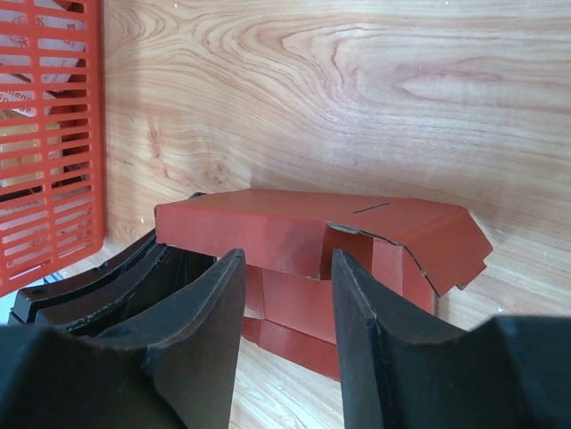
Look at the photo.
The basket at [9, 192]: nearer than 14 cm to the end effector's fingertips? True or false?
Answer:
False
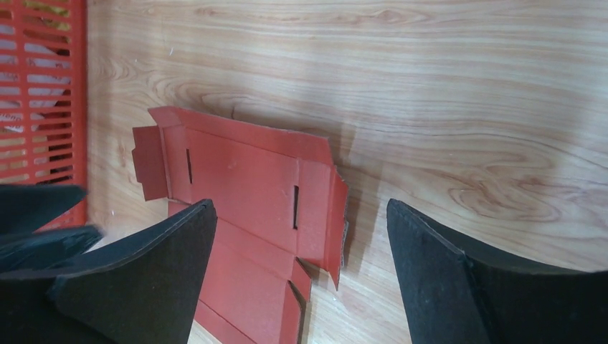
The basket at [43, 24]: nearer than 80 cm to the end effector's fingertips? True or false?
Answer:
True
